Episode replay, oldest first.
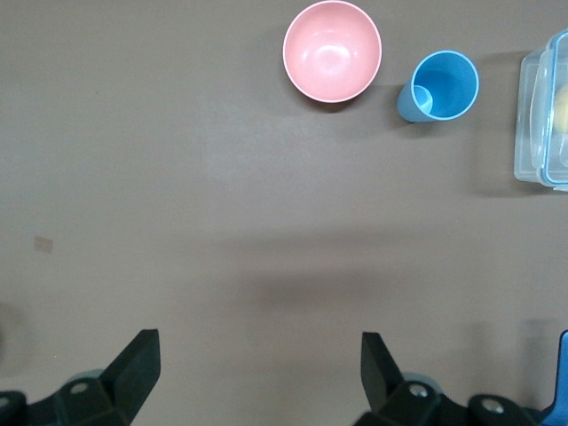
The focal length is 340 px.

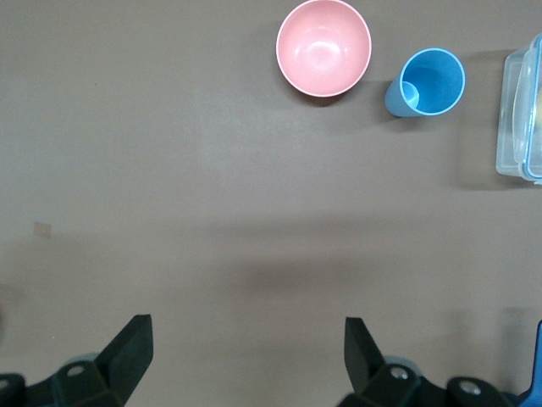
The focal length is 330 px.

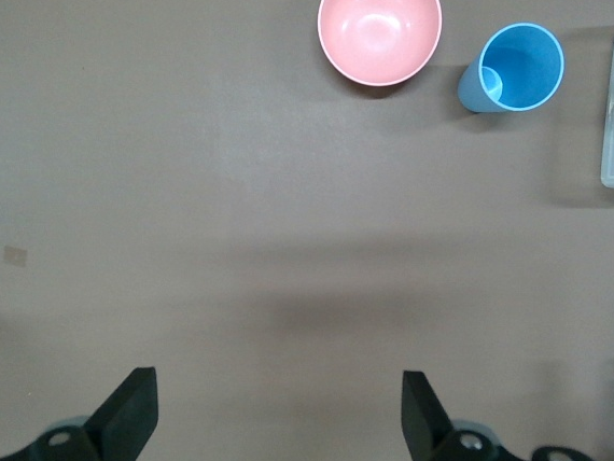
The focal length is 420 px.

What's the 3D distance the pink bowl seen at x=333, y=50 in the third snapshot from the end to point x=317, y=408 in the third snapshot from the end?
approx. 57.8 cm
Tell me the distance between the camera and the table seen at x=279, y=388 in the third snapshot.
approx. 56.5 cm
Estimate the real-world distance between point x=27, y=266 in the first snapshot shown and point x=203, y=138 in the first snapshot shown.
approx. 36.5 cm
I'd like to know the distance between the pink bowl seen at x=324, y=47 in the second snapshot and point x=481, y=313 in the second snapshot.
approx. 51.3 cm
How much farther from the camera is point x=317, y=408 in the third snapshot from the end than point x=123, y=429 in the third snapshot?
45.7 cm
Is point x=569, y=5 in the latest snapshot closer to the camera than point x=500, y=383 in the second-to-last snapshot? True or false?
true
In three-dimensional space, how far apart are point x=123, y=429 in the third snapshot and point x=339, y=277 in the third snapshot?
approx. 43.1 cm
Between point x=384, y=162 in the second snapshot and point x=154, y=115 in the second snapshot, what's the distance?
approx. 38.2 cm
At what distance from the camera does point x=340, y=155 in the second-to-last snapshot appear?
approx. 53.2 cm
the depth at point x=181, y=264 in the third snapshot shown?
approx. 54.7 cm
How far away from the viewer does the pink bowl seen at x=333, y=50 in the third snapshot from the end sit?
approx. 50.5 cm
